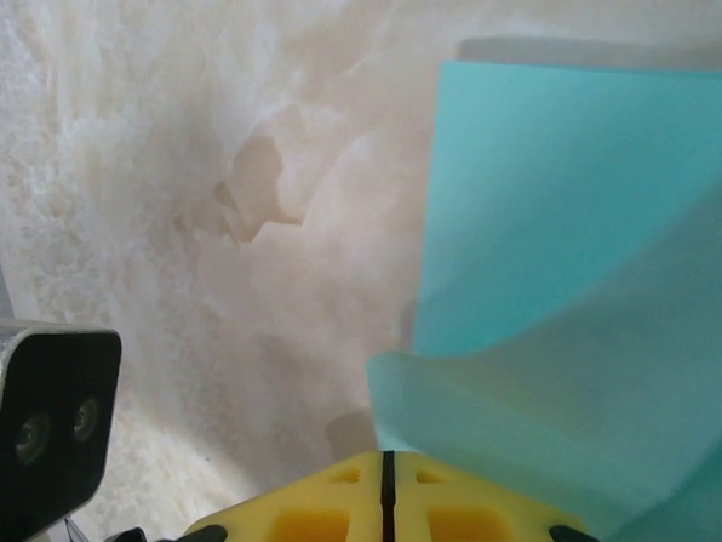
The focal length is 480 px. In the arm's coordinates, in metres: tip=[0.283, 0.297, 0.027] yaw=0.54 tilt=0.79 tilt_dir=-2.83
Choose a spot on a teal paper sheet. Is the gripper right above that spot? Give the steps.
Teal paper sheet: pixel (590, 368)
Spot straight below the gripper: (447, 437)
Gap right in the picture ≈ 0.028 m
Gap up in the picture ≈ 0.026 m
Picture right, in the arm's axes = (cos(yaw), sin(yaw)) = (cos(0.54), sin(0.54)) = (0.858, 0.514)
Picture up, in the arm's axes = (-sin(yaw), cos(yaw)) = (-0.514, 0.858)
Move = gap right × picture right + gap up × picture up = 0.028 × (0.858, 0.514) + 0.026 × (-0.514, 0.858) = (0.011, 0.037) m
Target = tip + move = (0.283, 0.297) + (0.011, 0.037) = (0.294, 0.334) m
Length of the move = √(0.011² + 0.037²) = 0.039 m
Lined up (within 0.02 m)? 0.039 ≥ 0.02, so no
